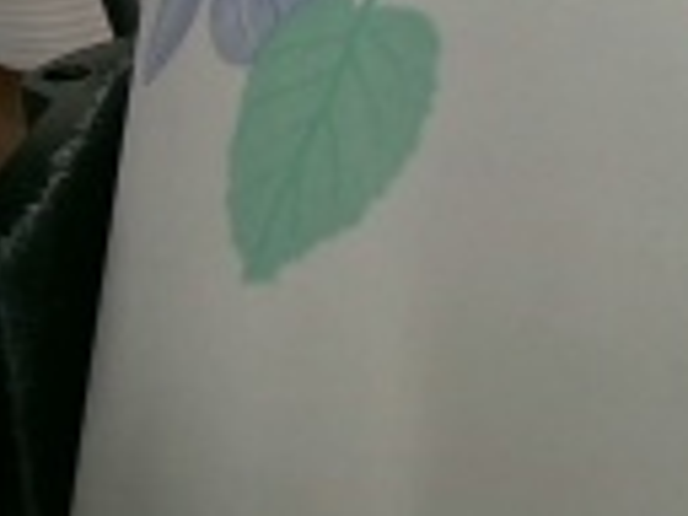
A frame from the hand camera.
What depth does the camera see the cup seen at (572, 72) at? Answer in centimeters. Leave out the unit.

6.5

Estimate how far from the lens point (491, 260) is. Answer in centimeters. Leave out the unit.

6.3

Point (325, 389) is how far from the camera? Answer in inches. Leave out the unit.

2.5

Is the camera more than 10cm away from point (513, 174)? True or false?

False

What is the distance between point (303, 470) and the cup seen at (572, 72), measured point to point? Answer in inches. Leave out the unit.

1.0

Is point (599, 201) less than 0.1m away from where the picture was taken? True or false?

True

